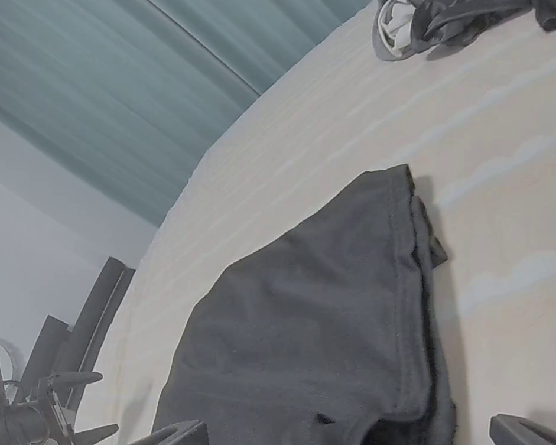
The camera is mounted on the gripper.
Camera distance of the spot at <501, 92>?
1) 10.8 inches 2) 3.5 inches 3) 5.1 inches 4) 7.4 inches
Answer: 4) 7.4 inches
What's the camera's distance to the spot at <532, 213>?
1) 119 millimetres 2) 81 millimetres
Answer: 1) 119 millimetres
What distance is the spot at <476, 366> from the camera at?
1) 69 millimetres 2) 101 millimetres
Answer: 2) 101 millimetres
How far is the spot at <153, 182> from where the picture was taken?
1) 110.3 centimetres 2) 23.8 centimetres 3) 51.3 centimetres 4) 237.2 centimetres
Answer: 4) 237.2 centimetres
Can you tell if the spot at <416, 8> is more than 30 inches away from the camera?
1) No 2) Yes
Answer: 1) No
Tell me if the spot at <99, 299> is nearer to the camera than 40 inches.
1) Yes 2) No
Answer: 2) No
